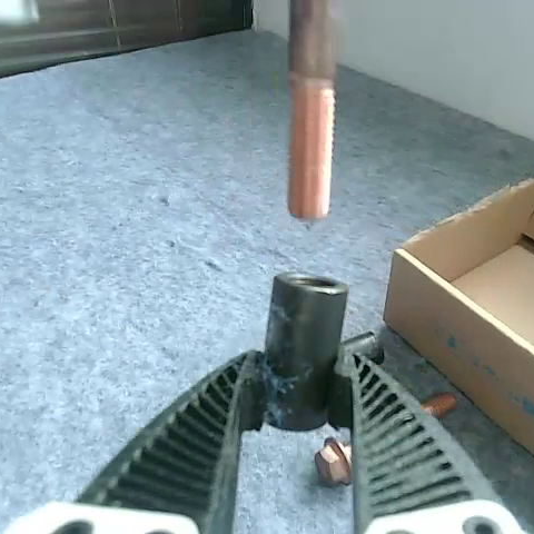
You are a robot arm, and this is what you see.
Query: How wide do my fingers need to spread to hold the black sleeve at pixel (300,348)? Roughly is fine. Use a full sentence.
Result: The span of the black sleeve at pixel (300,348) from edge to edge is 16 mm.
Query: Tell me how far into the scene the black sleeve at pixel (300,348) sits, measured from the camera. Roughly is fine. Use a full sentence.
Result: From the viewpoint of this photo, the black sleeve at pixel (300,348) is 109 mm away.
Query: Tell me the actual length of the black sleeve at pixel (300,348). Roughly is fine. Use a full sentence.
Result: The longest visible dimension of the black sleeve at pixel (300,348) is 35 mm.
